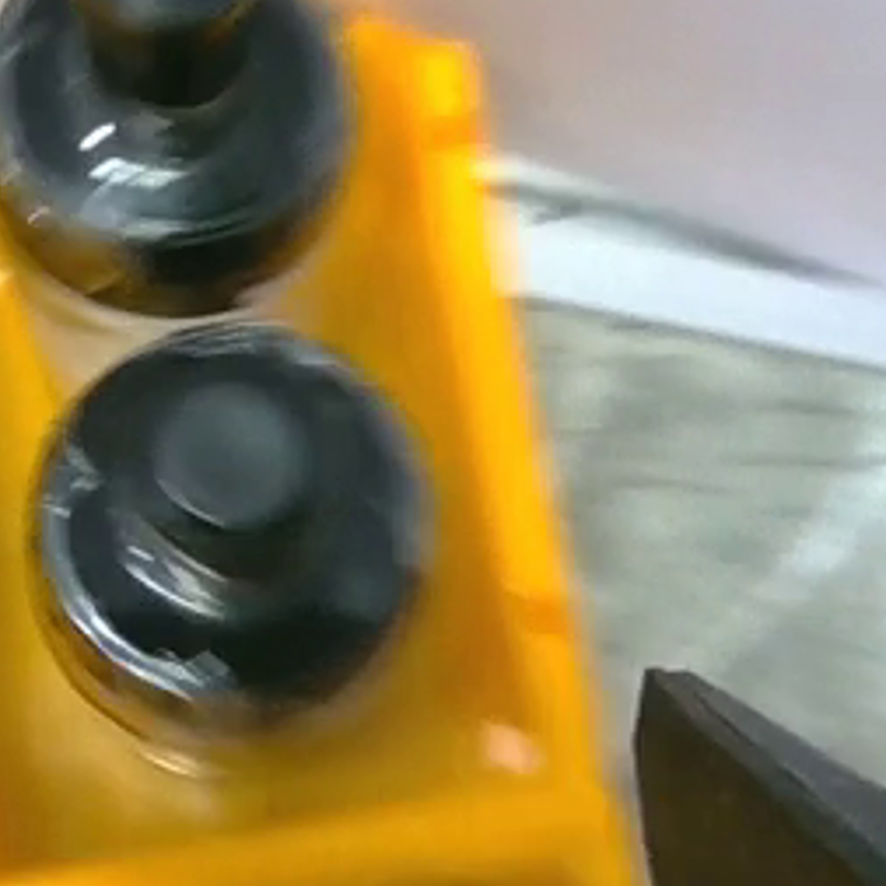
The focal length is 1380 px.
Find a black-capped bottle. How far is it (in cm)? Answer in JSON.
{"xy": [232, 495], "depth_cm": 16.4}
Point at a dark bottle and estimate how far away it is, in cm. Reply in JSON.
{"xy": [162, 82], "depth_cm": 18.3}
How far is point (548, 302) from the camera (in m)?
0.325
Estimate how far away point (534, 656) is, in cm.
22.2
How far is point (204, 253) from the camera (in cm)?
19.9
